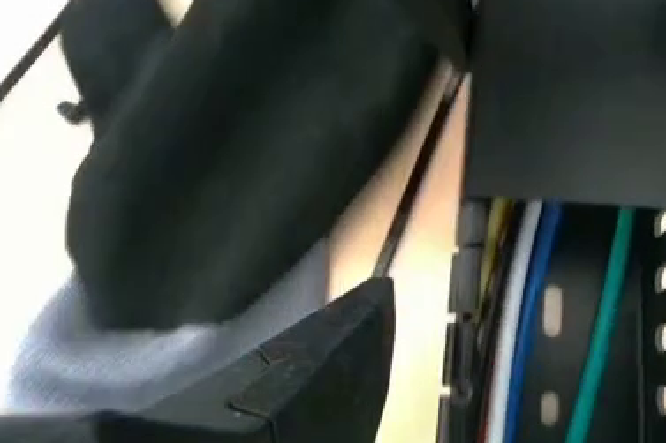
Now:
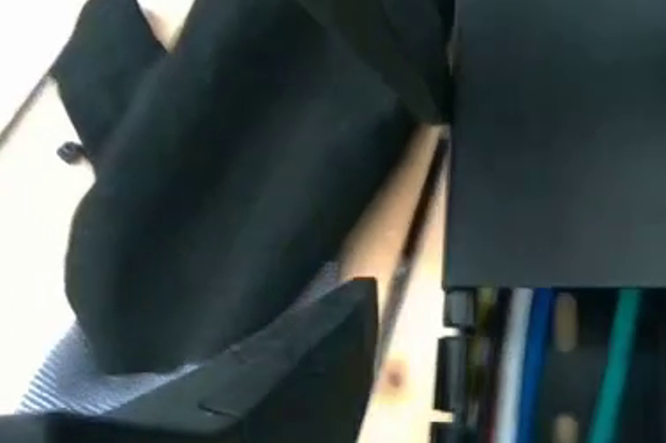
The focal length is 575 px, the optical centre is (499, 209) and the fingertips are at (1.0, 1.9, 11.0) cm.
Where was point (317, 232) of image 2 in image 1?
[315, 205]
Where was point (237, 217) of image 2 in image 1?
[237, 189]
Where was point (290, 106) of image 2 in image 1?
[294, 82]
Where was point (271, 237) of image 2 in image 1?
[270, 210]
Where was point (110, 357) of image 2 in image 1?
[107, 314]
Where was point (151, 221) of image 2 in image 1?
[152, 188]
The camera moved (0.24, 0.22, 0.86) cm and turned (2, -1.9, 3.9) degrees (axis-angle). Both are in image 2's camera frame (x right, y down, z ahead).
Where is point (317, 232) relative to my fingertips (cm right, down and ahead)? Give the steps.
Same point in image 1: (315, 205)
Lens distortion: small
With the camera's turn undone = (315, 205) rotated by (-2, 1.9, -3.9) degrees = (336, 237)
Parallax in x = 336 − 317 = 19 px
Pixels from centre = 336 − 499 = -163 px
Depth = (focal length × move right − pixels from centre × move ahead) / parallax = (575 × 0.24 − (-163) × 0.86) / 19 = (138 − (-140.18)) / 19 = 278.18 / 19 = 14.6 cm
Right of the camera = (x − centre x) × depth / focal length = (317 − 499) × 14.6 / 575 = -4.6 cm
Down from the camera = (y − centre y) × depth / focal length = (232 − 209) × 14.6 / 575 = 0.6 cm
From the fingertips = (right, down, depth) − fingertips = (-4.6, 0.6, 14.6) − (1.0, 1.9, 11.0) = (-5.6, -1.3, 3.6) cm
Between the fingers? no
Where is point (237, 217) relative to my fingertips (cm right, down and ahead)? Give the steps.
Same point in image 1: (237, 189)
Lens distortion: small
With the camera's turn undone = (237, 189) rotated by (-2, 1.9, -3.9) degrees = (260, 226)
Parallax in x = 260 − 237 = 23 px
Pixels from centre = 260 − 499 = -239 px
Depth = (focal length × move right − pixels from centre × move ahead) / parallax = (575 × 0.24 − (-239) × 0.86) / 23 = (138 − (-205.54)) / 23 = 343.54 / 23 = 14.9 cm
Right of the camera = (x − centre x) × depth / focal length = (237 − 499) × 14.9 / 575 = -6.8 cm
Down from the camera = (y − centre y) × depth / focal length = (217 − 209) × 14.9 / 575 = 0.2 cm
From the fingertips = (right, down, depth) − fingertips = (-6.8, 0.2, 14.9) − (1.0, 1.9, 11.0) = (-7.8, -1.7, 3.9) cm
Between the fingers? no
